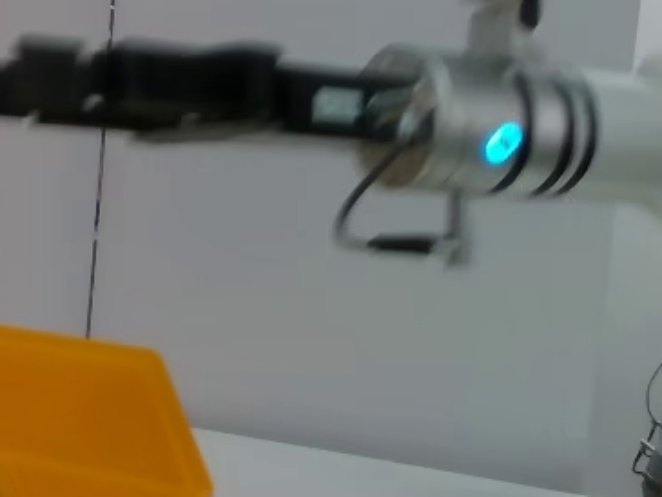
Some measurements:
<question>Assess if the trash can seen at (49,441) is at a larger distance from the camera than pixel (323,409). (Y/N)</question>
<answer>N</answer>
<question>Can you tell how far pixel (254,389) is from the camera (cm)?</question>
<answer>It's about 86.4 cm away.</answer>
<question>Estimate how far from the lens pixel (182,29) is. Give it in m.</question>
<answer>Looks like 0.863 m.</answer>
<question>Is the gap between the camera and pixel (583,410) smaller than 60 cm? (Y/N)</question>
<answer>N</answer>
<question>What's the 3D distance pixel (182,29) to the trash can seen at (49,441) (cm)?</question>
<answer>Best guess: 42.7 cm.</answer>
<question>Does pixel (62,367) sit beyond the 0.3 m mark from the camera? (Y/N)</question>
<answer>Y</answer>
